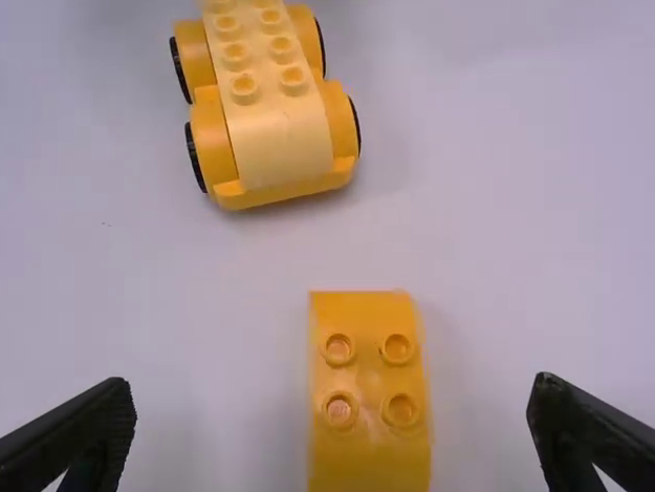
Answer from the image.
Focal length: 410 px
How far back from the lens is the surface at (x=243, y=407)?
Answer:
12.9 cm.
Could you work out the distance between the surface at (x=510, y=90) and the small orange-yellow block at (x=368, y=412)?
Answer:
16.9 cm.
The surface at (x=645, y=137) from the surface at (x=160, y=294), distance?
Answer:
21.8 cm.
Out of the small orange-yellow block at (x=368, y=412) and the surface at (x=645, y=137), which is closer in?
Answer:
The small orange-yellow block at (x=368, y=412).
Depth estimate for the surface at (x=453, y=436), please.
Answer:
12.7 cm.
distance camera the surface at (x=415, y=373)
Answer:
10.6 cm.
